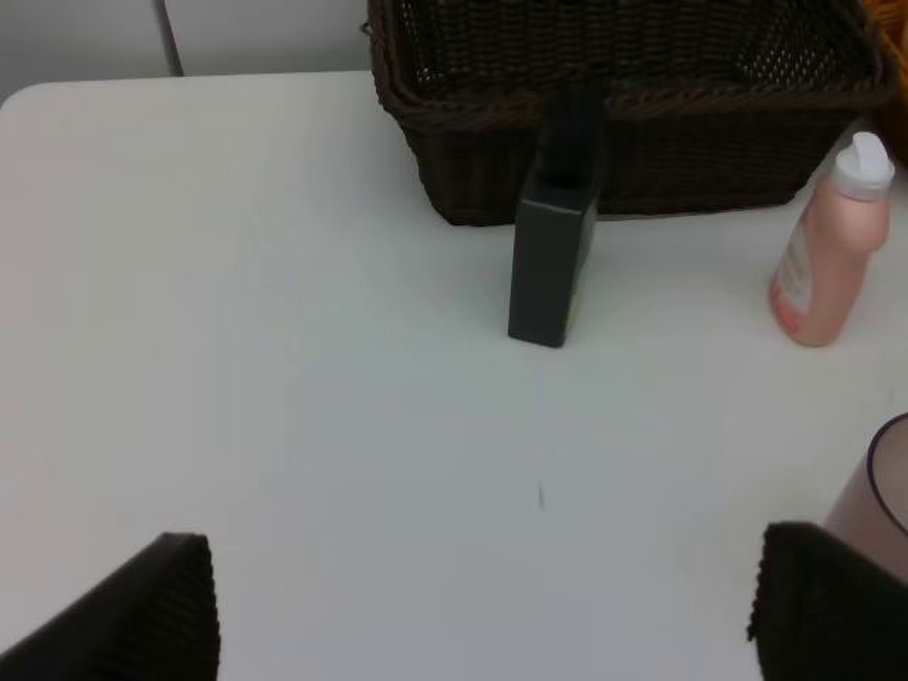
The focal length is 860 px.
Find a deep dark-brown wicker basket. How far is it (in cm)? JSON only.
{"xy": [681, 158], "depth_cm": 51.1}
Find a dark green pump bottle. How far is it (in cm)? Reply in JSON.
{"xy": [552, 271], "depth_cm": 43.6}
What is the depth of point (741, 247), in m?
0.54
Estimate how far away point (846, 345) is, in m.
0.49
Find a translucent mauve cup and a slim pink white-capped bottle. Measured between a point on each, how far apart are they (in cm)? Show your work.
Translucent mauve cup: at (887, 484), depth ≈ 34.4 cm
Slim pink white-capped bottle: at (822, 271), depth ≈ 45.2 cm
Offset across the image ≈ 9.4 cm
Depth offset = 45.2 - 34.4 = 10.8 cm
Distance = √(offset across the image² + depth offset²) = √(9.4² + 10.8²) = 14.3 cm
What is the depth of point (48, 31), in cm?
64.3
